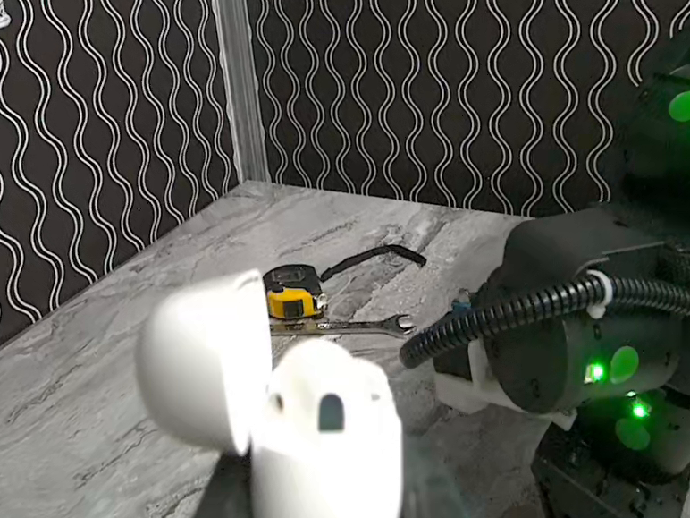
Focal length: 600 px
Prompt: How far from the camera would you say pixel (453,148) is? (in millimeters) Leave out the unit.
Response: 847

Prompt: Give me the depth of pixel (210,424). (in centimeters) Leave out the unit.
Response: 8.0

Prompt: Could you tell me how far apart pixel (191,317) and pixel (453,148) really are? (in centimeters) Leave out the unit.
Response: 80.1

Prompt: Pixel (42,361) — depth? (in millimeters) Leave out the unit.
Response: 622

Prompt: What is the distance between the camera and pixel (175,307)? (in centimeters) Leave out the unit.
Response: 8.4

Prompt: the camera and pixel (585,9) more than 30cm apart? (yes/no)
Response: Yes.

